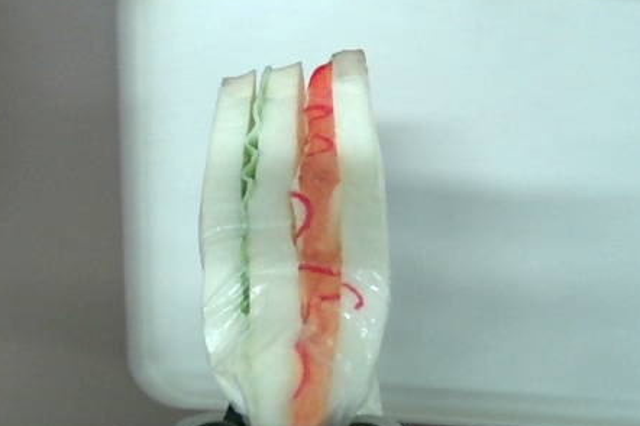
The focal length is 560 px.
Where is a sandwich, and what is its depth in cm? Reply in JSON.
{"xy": [293, 290], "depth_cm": 12.7}
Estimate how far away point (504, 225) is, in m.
0.330
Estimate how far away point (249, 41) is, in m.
0.308
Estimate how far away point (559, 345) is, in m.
0.348
